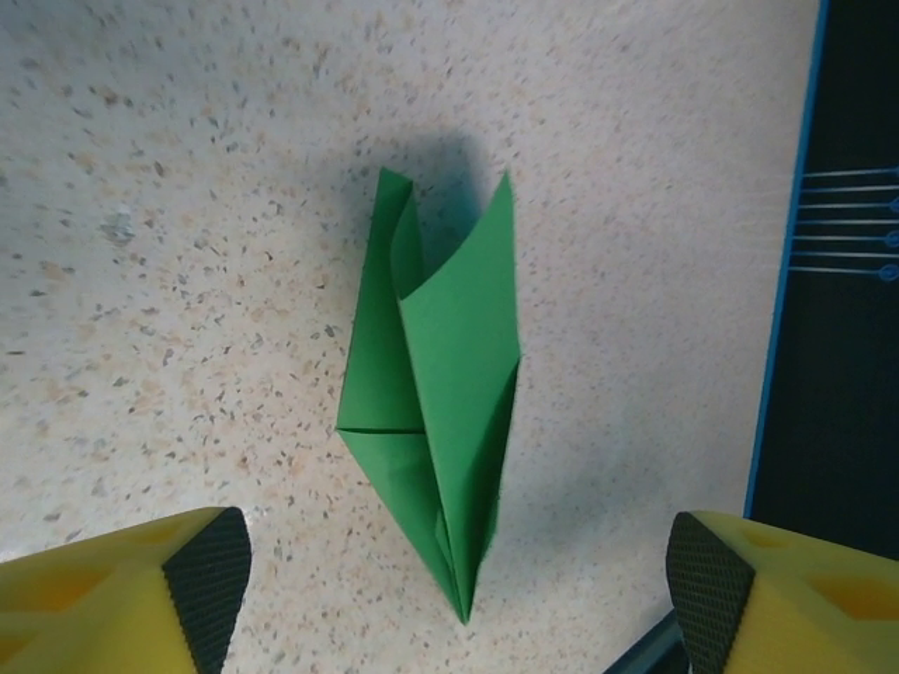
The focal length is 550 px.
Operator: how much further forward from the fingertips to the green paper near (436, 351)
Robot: 9.9cm
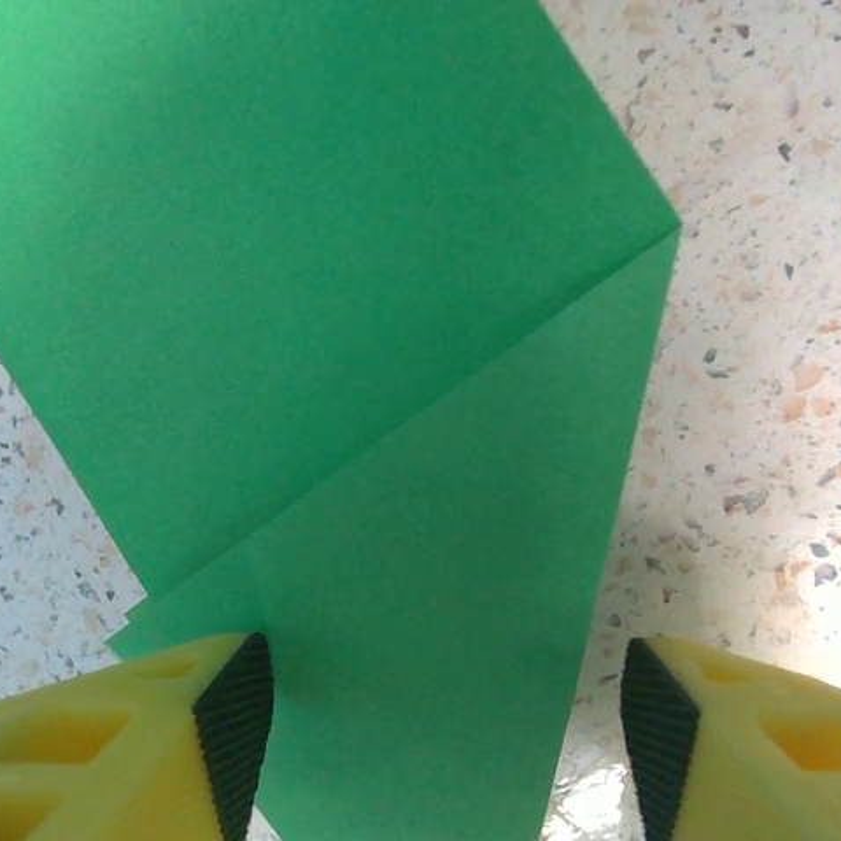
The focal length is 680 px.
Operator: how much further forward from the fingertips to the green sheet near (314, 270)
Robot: 3.9cm
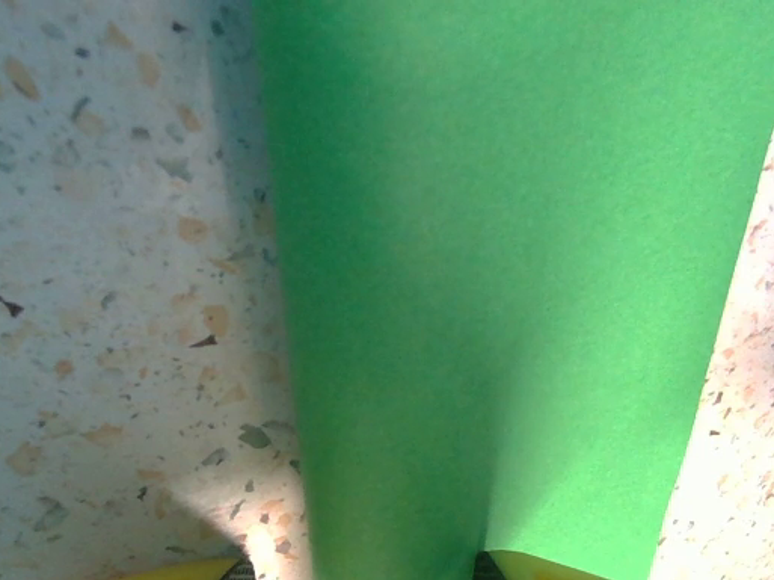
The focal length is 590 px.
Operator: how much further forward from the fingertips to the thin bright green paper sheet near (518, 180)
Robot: 1.3cm
